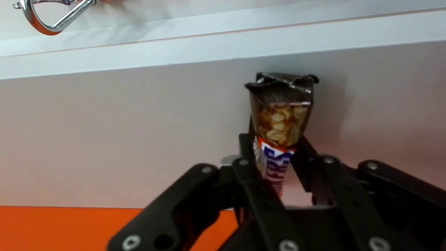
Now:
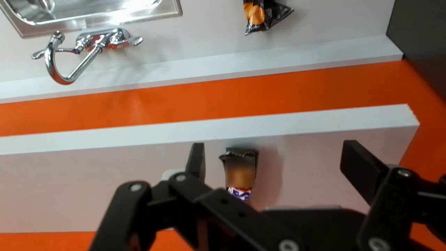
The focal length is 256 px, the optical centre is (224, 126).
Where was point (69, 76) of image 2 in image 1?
[53, 26]
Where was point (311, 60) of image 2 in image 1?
[346, 14]
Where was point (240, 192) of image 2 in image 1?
[277, 152]
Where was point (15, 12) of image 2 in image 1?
out of view
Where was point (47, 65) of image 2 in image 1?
[24, 8]
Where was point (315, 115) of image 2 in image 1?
[422, 14]
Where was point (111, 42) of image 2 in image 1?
out of view
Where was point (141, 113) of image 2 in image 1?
hidden
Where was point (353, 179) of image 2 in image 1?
on the gripper
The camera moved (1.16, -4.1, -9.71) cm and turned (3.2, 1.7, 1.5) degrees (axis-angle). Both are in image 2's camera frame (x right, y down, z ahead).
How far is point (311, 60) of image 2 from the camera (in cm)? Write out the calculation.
Match in image 1: (346, 14)
Lens distortion: small
With the camera's turn undone = (346, 14) rotated by (-3.2, -1.7, -1.5) degrees = (332, 29)
Parallax in y = 29 − 60 = -31 px
Pixels from centre = 29 − 126 = -97 px
Depth = (focal length × move down − pixels from centre × move ahead) / parallax = (256 × (-4.1) − (-97) × (-9.71)) / (-31) = (-1049.6 − 941.87) / (-31) = -1991.47 / (-31) = 64.2 cm
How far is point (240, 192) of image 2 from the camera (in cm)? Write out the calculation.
Match in image 1: (277, 152)
Lens distortion: small
With the camera's turn undone = (277, 152) rotated by (-3.2, -1.7, -1.5) degrees = (270, 165)
Parallax in x = 270 − 240 = 30 px
Pixels from centre = 270 − 224 = 46 px
Depth = (focal length × move right − pixels from centre × move ahead) / parallax = (256 × 1.16 − 46 × (-9.71)) / 30 = (296.96 − (-446.66)) / 30 = 743.62 / 30 = 24.8 cm
